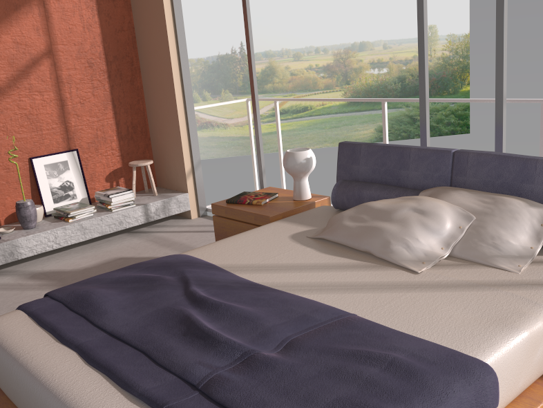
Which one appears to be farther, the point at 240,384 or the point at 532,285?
the point at 532,285

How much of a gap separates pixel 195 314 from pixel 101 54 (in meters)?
4.17

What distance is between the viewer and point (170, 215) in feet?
19.5

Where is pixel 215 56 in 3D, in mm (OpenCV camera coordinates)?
(-2030, -5308, 22158)

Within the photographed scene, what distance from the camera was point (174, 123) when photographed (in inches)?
234

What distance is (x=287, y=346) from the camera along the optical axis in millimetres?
2101

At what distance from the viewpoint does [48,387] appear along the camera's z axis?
2060mm

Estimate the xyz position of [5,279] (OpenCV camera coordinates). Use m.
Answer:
(-2.12, 0.60, 4.85)

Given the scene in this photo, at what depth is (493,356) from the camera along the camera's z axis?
202cm

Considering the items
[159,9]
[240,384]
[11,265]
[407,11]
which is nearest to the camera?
[240,384]

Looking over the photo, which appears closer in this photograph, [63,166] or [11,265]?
[11,265]

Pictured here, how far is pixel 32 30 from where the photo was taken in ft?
17.8

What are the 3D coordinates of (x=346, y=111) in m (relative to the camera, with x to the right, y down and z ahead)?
(2.78, -3.42, 22.84)

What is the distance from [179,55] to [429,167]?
10.2 feet

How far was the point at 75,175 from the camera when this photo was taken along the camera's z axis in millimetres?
5794

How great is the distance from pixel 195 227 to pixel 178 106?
45.5 inches

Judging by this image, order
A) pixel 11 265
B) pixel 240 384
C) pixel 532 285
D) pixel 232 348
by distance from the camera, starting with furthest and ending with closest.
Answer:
pixel 11 265 → pixel 532 285 → pixel 232 348 → pixel 240 384

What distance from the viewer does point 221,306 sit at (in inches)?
95.2

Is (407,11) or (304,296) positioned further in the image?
(407,11)

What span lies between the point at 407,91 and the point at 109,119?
1829 cm

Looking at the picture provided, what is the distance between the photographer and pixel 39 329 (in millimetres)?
2504

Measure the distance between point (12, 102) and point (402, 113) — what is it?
19.1 meters

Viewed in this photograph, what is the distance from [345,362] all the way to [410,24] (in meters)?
21.9
